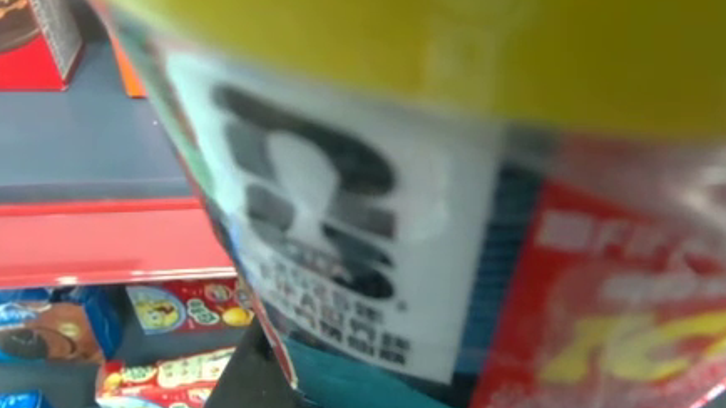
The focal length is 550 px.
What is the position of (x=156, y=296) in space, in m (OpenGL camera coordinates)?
(-0.214, -0.098, -0.594)

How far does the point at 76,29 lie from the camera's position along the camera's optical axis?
0.322 metres

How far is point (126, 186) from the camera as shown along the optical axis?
10.44 inches

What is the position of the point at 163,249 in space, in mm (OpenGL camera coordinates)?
(-90, -21, -260)

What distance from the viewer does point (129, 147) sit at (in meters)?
0.282

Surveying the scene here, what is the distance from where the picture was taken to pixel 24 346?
0.590 metres

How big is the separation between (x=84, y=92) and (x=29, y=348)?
15.80 inches

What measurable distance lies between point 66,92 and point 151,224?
0.106 m

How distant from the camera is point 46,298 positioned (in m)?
0.548

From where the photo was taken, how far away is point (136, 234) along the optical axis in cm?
25.7

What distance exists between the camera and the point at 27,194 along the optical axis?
261mm

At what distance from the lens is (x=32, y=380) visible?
59.8 cm

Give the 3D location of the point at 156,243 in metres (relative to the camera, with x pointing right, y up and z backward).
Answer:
(-0.093, -0.018, -0.259)

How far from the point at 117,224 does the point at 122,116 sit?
70 mm

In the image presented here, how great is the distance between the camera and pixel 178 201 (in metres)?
0.262

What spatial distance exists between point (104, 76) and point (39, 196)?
0.089 m

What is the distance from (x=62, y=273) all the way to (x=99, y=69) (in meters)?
0.127
